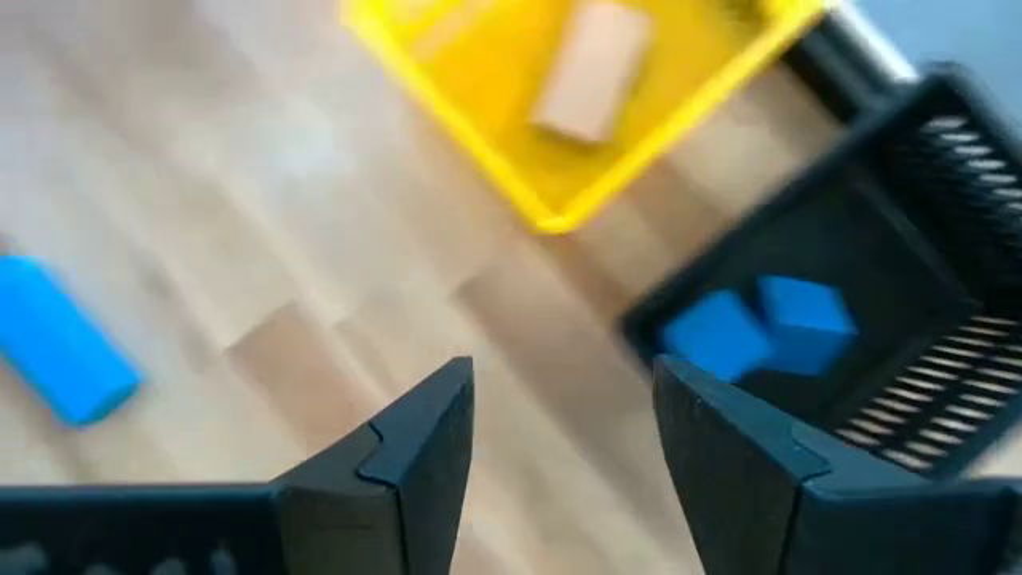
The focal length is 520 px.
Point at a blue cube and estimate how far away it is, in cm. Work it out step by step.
Position in the image: (810, 325)
Edges: (808, 281), (808, 374)
Apparent size = 374 - 281 = 93 px
Physical size: about 4.0 cm
Distance = focal length * physical size / apparent size = 520 * 4.0 / 93 = 22.4 cm
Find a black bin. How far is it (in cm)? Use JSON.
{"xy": [891, 226], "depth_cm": 22.9}
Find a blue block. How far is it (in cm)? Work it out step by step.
Position in the image: (714, 336)
Edges: (690, 306), (743, 375)
Apparent size = sqrt((743 - 690)^2 + (375 - 306)^2) = 87 px
Physical size: about 3.2 cm
Distance = focal length * physical size / apparent size = 520 * 3.2 / 87 = 19.1 cm
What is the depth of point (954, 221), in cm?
21.1
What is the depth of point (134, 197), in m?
0.229
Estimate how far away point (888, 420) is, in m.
0.206
